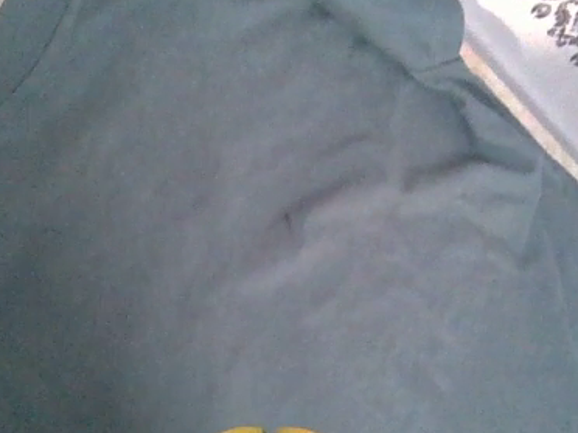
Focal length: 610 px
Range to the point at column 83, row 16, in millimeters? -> 290 millimeters.
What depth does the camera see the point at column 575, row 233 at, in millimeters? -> 538 millimeters.
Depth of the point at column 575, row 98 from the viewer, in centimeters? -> 55.7 centimeters.
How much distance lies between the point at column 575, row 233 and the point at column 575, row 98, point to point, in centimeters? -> 12.2 centimeters.
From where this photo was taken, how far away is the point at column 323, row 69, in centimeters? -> 38.6 centimeters.
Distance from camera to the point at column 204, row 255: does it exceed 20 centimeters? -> Yes.
